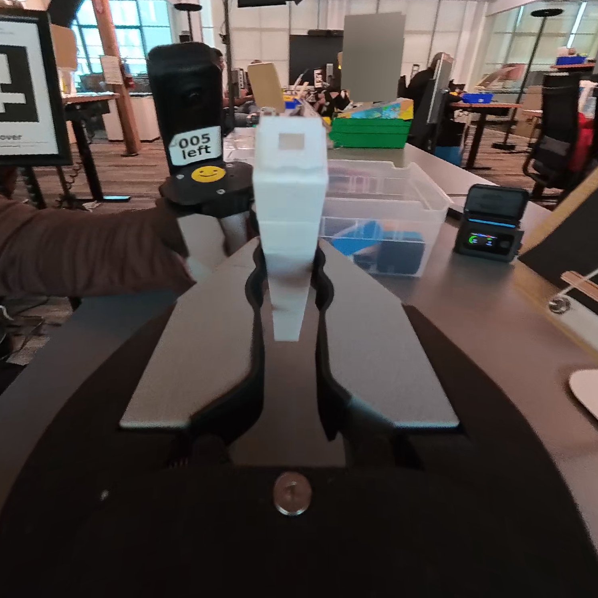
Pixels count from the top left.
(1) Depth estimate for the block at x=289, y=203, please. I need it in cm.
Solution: 8.5 centimetres.
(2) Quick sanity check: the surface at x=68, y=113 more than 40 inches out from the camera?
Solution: Yes.
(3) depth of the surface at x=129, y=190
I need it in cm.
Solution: 312.8 centimetres.
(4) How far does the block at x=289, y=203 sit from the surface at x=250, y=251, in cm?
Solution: 3.7 centimetres.
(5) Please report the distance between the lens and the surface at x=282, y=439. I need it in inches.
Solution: 9.2 inches.
